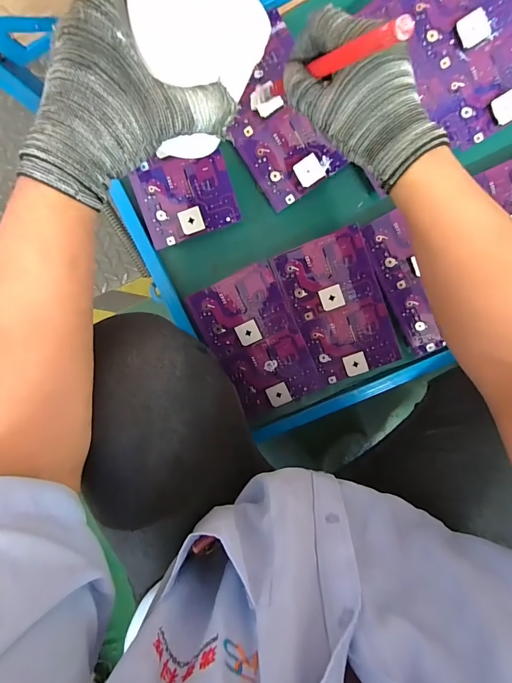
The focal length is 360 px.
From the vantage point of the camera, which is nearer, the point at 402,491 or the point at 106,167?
the point at 106,167

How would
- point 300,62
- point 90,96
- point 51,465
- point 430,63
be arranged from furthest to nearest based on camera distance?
point 430,63 → point 300,62 → point 51,465 → point 90,96

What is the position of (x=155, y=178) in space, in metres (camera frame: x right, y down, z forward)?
(-0.133, -0.216, 0.475)

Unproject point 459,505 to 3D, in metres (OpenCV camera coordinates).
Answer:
(0.244, 0.197, 0.430)

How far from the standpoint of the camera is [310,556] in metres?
0.269

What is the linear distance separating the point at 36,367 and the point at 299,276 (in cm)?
35.1

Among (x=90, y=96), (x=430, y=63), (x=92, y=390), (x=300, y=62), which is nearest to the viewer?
(x=90, y=96)

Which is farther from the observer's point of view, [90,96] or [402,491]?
[402,491]

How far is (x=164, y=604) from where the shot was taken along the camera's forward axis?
23.0 centimetres

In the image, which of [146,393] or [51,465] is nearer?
[51,465]

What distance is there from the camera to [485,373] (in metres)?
0.292

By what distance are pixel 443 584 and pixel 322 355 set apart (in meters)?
0.306

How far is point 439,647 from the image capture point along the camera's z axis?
0.208 meters

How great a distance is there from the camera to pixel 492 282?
0.895 feet

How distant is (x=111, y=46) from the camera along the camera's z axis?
221 millimetres

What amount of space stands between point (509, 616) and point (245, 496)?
0.221 meters

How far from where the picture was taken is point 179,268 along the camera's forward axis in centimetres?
52.1

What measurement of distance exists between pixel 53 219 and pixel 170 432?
17.3cm

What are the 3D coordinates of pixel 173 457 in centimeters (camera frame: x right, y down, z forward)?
(-6.8, 9.6, 29.7)

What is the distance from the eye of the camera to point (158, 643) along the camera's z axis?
0.679 ft

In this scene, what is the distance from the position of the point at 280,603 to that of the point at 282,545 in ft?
0.143

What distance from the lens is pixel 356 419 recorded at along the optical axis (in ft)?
2.571

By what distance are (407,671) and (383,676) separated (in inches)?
0.53
